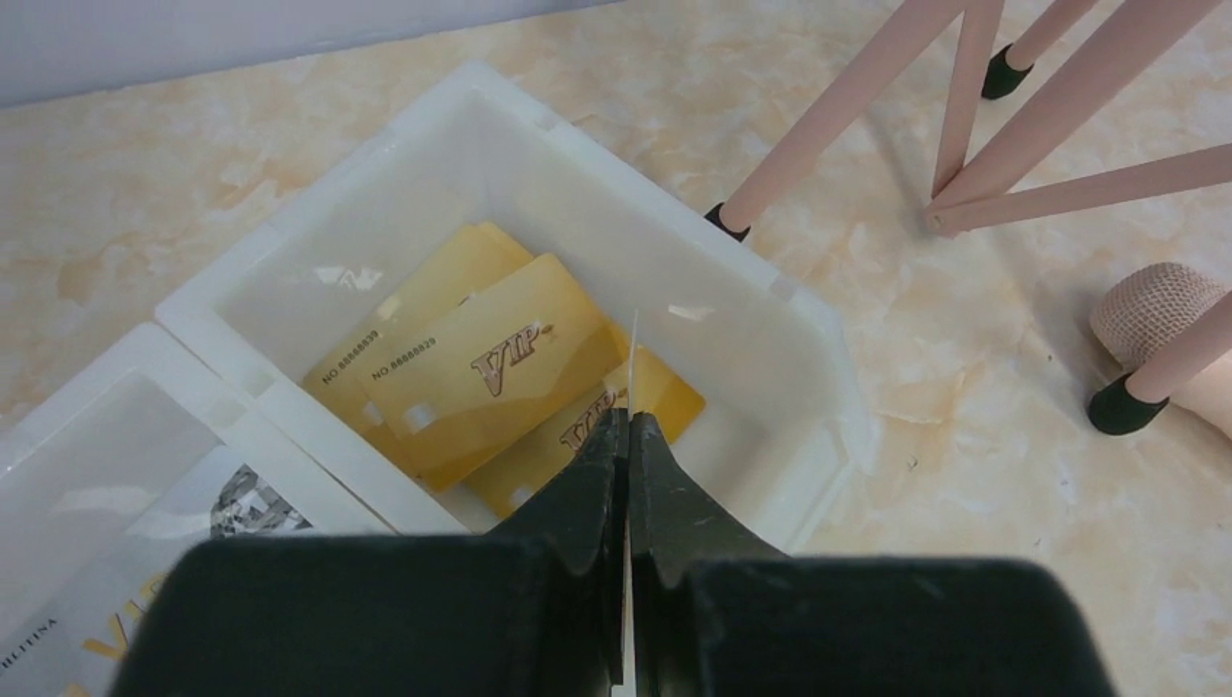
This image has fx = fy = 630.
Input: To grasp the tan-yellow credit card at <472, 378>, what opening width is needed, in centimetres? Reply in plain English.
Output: The true width of the tan-yellow credit card at <472, 378> is 5.2 centimetres.
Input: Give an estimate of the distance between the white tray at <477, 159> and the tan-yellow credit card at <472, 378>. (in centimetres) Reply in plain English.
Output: From the white tray at <477, 159> to the tan-yellow credit card at <472, 378> it is 7.7 centimetres.
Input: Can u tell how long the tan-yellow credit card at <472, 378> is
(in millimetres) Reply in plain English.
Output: End to end, the tan-yellow credit card at <472, 378> spans about 84 millimetres.
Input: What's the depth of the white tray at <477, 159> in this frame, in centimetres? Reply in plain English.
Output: Along the camera's viewing axis, the white tray at <477, 159> is 21.9 centimetres out.
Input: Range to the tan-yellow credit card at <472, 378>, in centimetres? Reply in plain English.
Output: The tan-yellow credit card at <472, 378> is at a depth of 22.3 centimetres.
